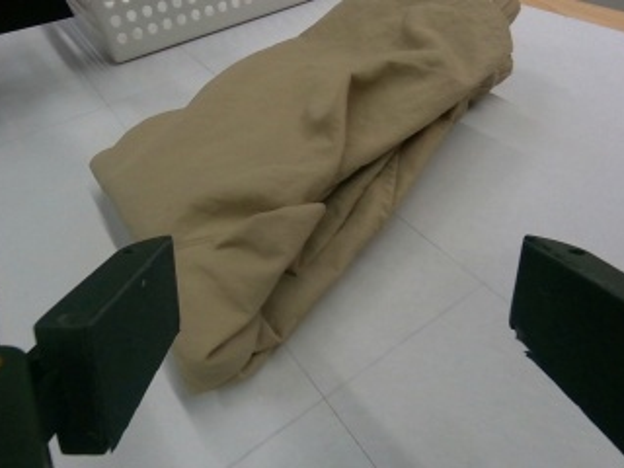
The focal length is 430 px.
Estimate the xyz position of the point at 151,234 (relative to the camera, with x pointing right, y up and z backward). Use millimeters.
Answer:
(-71, 0, -185)

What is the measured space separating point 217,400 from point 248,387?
0.54 inches

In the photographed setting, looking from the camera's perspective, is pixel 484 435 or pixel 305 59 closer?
pixel 484 435

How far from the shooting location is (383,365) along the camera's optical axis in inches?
7.07

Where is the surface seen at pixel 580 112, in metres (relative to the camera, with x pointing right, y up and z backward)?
(0.186, 0.085, -0.294)

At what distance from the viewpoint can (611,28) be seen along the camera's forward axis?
1.245 feet

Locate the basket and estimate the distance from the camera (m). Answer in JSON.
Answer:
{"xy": [176, 22], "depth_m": 0.404}

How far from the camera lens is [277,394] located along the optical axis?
174 mm

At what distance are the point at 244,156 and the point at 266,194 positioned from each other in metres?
0.037

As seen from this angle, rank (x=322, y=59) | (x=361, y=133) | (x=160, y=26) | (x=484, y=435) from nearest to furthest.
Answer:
(x=484, y=435), (x=361, y=133), (x=322, y=59), (x=160, y=26)

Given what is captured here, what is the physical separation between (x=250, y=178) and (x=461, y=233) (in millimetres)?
117

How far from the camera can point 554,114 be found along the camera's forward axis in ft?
0.969

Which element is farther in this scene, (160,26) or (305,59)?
(160,26)

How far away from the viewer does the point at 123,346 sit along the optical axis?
2.86 inches

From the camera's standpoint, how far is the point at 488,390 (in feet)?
0.556

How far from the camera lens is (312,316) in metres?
0.198

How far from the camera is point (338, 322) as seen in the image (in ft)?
0.639

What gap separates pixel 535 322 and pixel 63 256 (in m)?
0.237
